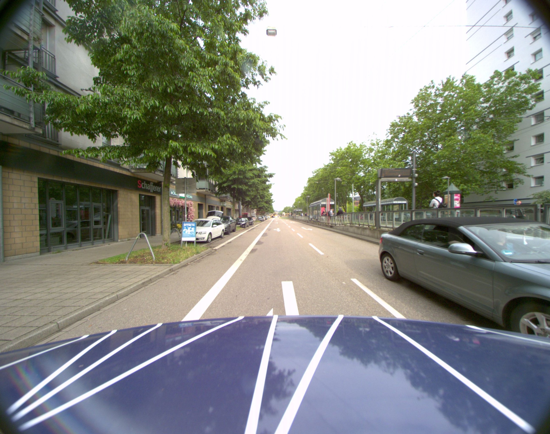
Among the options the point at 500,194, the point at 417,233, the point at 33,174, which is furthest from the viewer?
the point at 500,194

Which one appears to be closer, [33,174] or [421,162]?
[33,174]

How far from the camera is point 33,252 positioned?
7.11 metres

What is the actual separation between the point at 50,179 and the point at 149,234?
7.63 metres

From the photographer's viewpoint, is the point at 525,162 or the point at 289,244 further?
the point at 525,162

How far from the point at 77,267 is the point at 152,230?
868cm

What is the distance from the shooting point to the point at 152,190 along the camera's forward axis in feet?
45.0

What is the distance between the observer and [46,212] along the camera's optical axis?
784cm

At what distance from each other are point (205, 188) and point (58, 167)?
13515 mm

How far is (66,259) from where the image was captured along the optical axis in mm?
7265

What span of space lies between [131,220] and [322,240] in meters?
12.0

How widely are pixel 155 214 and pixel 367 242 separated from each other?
14.5 m

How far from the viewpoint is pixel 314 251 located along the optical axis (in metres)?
8.76

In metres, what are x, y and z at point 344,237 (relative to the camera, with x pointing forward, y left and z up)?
(13.09, -4.67, -1.26)

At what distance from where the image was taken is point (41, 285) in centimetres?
469

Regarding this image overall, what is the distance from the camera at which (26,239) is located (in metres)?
6.92

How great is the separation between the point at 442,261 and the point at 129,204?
47.7 ft

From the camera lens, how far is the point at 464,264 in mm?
2437

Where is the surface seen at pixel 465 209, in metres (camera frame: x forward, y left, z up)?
(29.08, -28.52, 1.49)

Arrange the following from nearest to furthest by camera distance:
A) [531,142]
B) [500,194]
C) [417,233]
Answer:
[417,233] → [531,142] → [500,194]

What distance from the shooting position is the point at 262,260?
24.4ft

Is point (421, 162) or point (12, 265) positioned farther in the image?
point (421, 162)

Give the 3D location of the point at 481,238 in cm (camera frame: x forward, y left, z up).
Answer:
(273, -290, -28)
